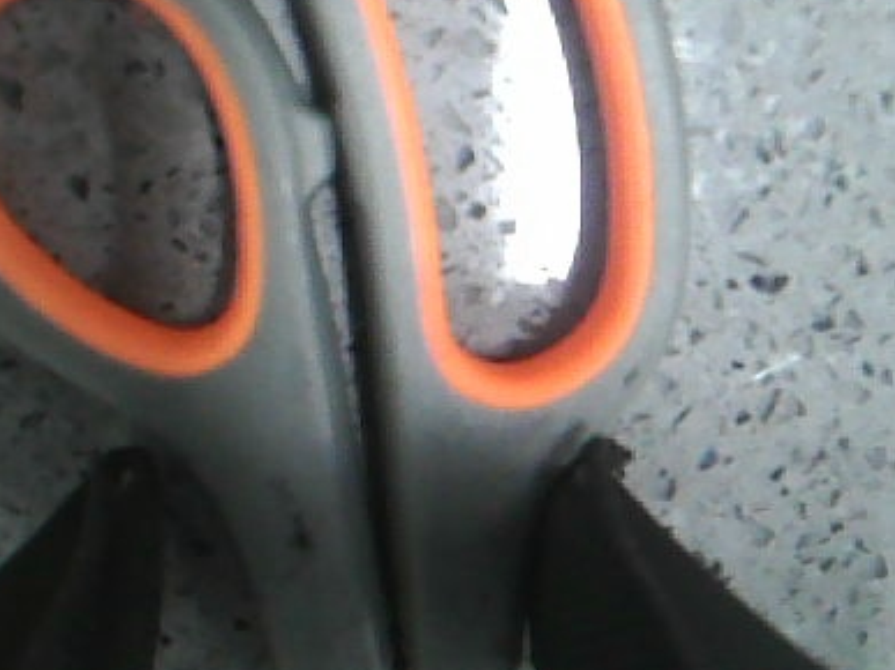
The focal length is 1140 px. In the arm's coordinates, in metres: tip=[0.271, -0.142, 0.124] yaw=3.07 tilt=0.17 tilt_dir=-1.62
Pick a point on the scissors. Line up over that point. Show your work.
Scissors: at (445, 520)
Going straight down, the gripper lands at: (346, 539)
Gap right in the image ≈ 0.010 m
Gap up in the image ≈ 0.004 m
Image right, in the arm's axes = (cos(yaw), sin(yaw)) = (cos(3.07), sin(3.07)) = (-0.997, 0.072)
Image up, in the arm's axes = (-sin(yaw), cos(yaw)) = (-0.072, -0.997)
Move = gap right · image right + gap up · image up = 0.010 · (-0.997, 0.072) + 0.004 · (-0.072, -0.997) = (-0.010, -0.003) m
New position = tip + move = (0.271, -0.142) + (-0.010, -0.003) = (0.261, -0.145) m
Length of the move = √((-0.010)² + (-0.003)²) = 0.010 m
Lined up already (within 0.02 m)? 0.010 < 0.02, so yes
